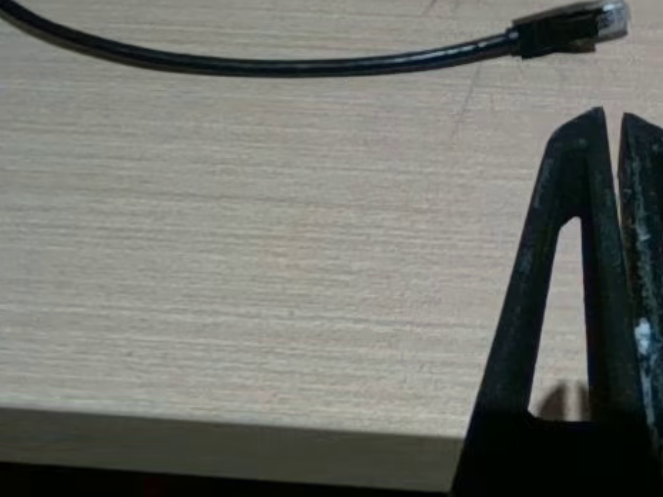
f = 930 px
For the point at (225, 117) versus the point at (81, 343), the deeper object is the point at (225, 117).
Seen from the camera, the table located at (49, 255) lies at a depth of 30.8 cm.
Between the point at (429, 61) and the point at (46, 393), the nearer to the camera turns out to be the point at (46, 393).
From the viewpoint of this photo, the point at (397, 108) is 32.7 cm away.
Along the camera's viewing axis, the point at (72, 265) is 30.5 cm out.
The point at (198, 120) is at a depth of 33.6 cm.
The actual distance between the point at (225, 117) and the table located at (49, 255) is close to 7.3 cm.
